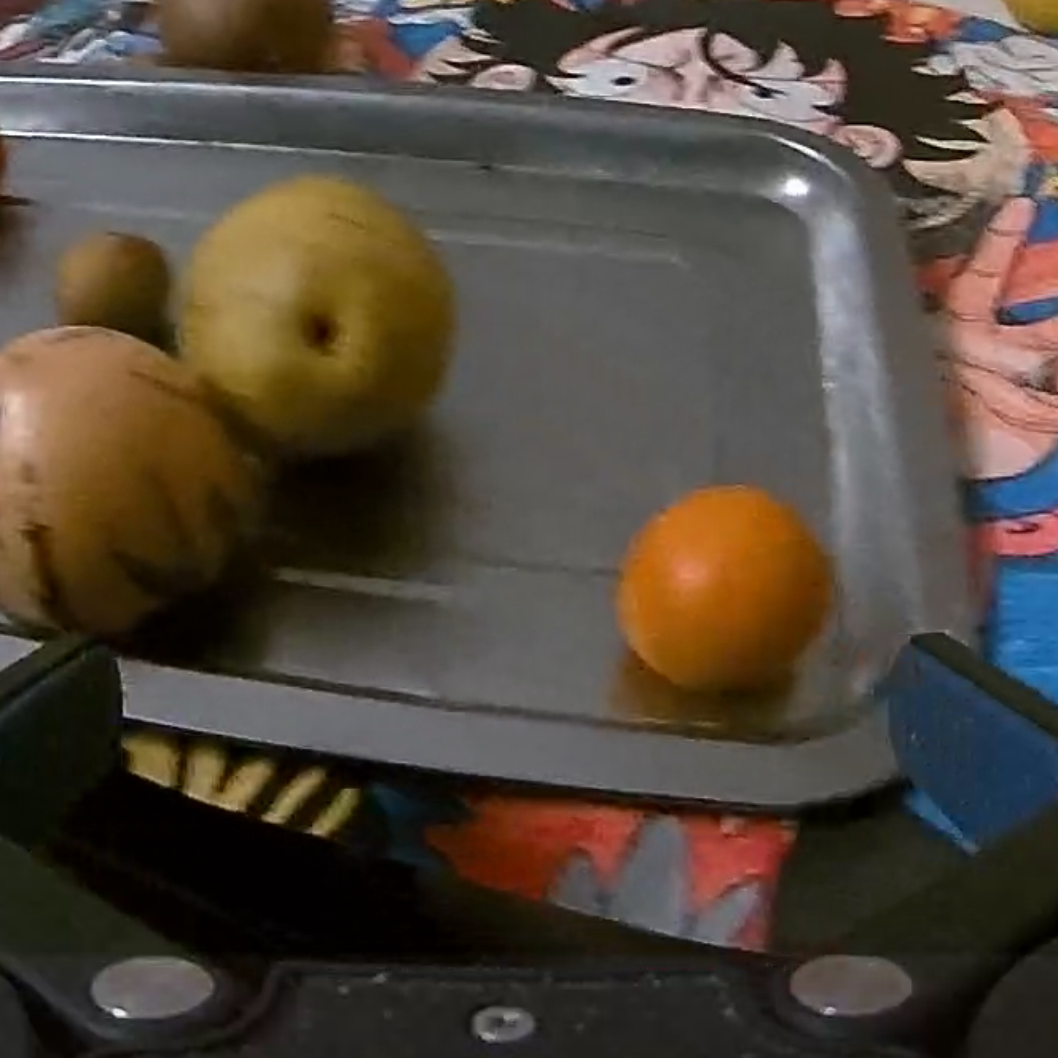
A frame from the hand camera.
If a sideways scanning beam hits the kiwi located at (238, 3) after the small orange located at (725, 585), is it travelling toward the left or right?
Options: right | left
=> left
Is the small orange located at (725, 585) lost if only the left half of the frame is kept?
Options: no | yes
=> yes
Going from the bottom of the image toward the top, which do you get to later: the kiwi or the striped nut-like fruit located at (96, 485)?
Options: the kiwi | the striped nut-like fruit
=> the kiwi
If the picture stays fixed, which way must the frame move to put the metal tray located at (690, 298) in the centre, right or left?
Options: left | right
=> right
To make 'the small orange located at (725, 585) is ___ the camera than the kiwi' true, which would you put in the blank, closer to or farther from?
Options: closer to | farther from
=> closer to
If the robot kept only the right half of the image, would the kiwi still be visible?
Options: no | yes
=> no
